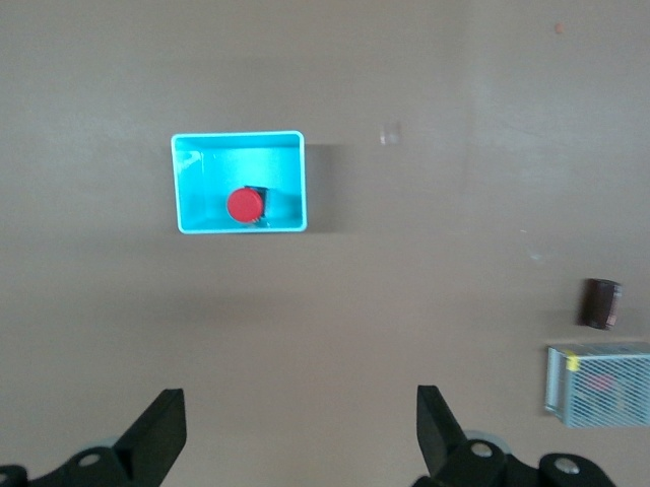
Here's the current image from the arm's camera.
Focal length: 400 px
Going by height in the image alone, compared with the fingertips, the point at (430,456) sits lower.
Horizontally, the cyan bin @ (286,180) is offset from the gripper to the left.
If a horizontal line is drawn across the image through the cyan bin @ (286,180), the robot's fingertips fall below it.
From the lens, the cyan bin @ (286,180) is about 0.500m away.
